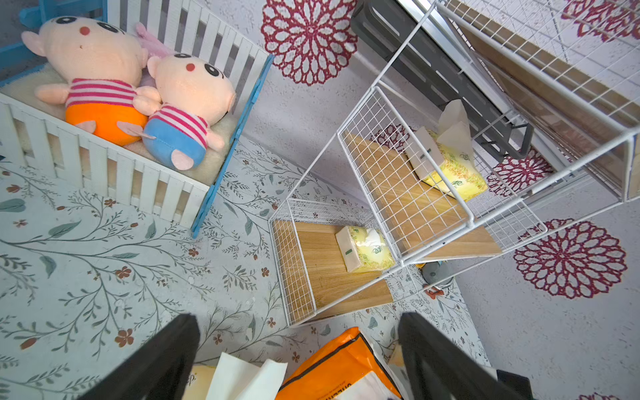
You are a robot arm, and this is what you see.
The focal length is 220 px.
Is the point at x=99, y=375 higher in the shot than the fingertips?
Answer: Nope.
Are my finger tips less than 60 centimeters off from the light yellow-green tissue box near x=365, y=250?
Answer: Yep.
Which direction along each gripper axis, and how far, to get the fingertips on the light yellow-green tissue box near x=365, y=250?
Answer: Right: 13.5 centimeters, down: 23.3 centimeters, forward: 33.0 centimeters.
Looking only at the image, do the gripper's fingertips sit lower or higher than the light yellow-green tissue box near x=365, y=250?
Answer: Lower.
